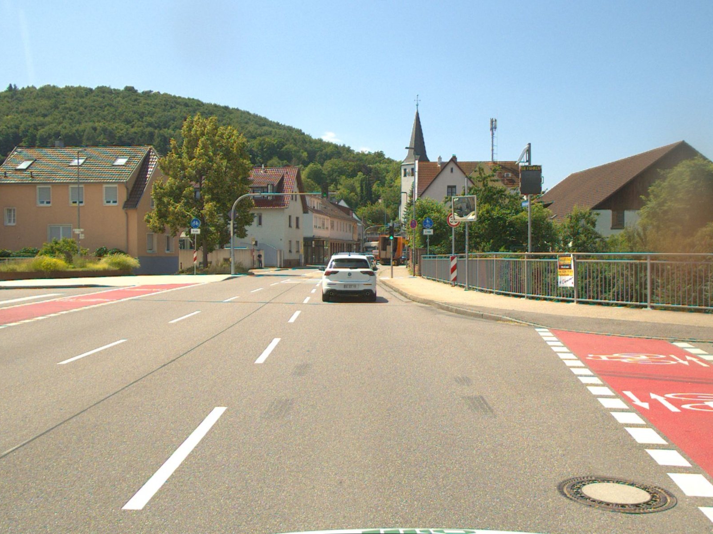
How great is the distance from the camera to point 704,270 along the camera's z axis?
1694 cm

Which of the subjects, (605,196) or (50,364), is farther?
(605,196)

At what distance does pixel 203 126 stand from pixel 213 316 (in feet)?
119

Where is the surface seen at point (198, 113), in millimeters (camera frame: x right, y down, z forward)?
(-11581, -10710, 52955)

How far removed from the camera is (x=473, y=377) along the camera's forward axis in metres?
9.33

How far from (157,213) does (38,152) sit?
16739 mm

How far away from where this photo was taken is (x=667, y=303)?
1689cm

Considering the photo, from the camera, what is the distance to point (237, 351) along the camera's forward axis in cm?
1158

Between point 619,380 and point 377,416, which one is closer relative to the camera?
point 377,416

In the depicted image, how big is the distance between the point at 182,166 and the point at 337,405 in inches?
1834

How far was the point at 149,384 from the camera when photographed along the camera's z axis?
863 centimetres

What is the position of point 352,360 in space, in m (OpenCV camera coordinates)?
(-0.06, 1.30, 10.57)

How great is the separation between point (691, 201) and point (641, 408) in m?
38.1

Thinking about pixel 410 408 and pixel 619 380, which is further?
pixel 619 380

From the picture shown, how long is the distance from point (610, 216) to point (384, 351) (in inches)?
1915

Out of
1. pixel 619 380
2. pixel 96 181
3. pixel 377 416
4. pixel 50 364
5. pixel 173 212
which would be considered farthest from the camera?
pixel 96 181

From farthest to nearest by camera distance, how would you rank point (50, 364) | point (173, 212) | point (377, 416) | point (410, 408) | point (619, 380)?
point (173, 212) → point (50, 364) → point (619, 380) → point (410, 408) → point (377, 416)

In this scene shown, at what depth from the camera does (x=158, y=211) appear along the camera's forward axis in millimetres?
49498

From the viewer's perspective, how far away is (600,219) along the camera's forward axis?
55.7 m

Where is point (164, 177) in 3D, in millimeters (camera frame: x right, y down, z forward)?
(-15390, -6813, 58207)

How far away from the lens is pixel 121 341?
43.0 feet

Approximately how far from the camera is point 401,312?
18.5m

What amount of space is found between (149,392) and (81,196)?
5090 cm
